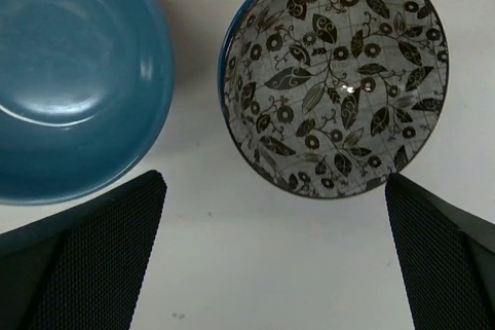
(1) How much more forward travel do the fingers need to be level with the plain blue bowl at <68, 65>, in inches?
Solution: Approximately 2.4 inches
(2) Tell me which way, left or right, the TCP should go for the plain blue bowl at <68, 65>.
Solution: Left
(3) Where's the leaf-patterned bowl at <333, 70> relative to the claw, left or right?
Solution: Right
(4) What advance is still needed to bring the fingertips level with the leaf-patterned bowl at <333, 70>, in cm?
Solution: Approximately 9.8 centimetres
